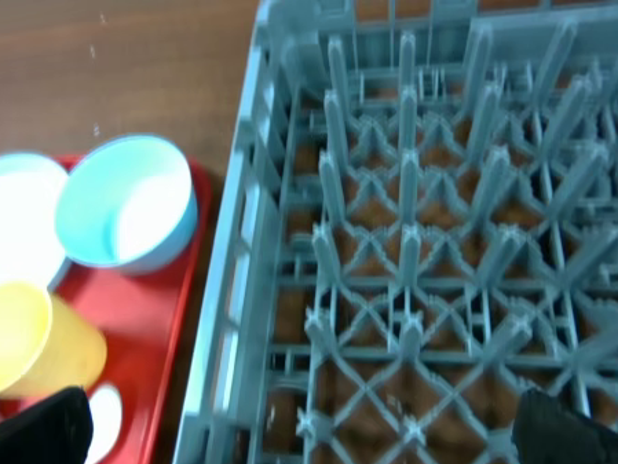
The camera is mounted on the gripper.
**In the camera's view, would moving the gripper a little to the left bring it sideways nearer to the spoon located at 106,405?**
Yes

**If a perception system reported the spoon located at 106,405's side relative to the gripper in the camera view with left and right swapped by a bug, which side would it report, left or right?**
Right

